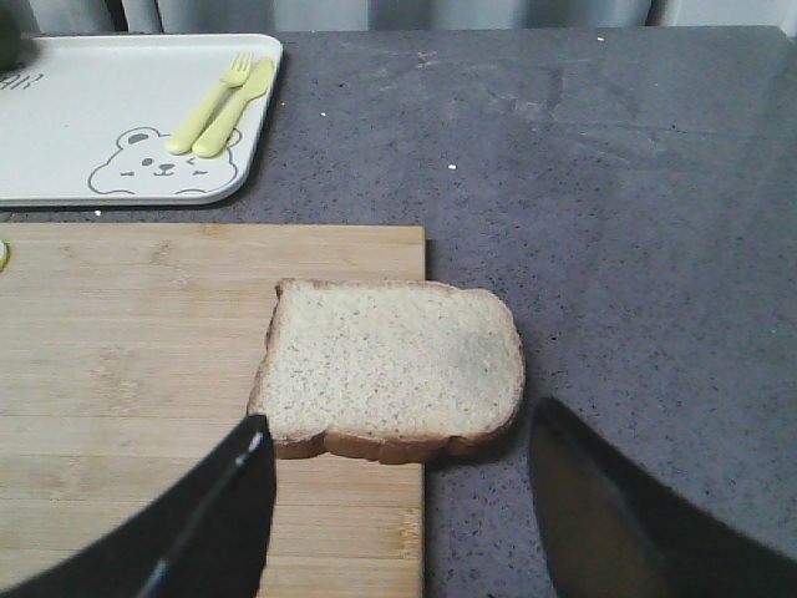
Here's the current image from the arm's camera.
To set a cup down as far from the wooden board seen at (133, 323) as possible, which side of the image should it go on, right or left?
Right
Cutting a strip off one side of this photo to lose the yellow cutlery seen at (212, 142) but keep the dark brown crust seen at (407, 449), which side should I cut, right or left?
Left
Dragging the mouse pointer from the yellow cutlery seen at (212, 142) to the dark brown crust seen at (407, 449) in this image, which way would it move, right or left?
Right
